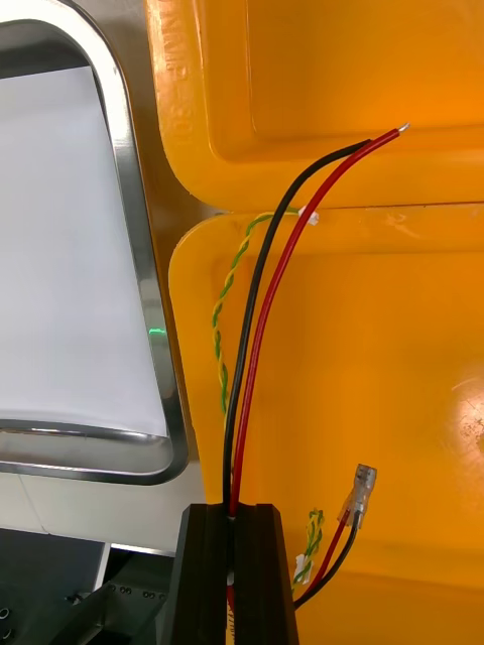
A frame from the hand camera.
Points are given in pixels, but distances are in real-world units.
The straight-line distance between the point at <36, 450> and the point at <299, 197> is 10.0 inches.
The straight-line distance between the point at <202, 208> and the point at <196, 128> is 3.1 inches.
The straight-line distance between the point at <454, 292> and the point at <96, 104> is 7.6 inches.
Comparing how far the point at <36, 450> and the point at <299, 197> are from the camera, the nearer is the point at <299, 197>.
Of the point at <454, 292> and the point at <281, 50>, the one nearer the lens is the point at <281, 50>.
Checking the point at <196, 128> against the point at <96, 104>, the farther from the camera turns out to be the point at <96, 104>.
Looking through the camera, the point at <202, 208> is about 8.0 inches away.
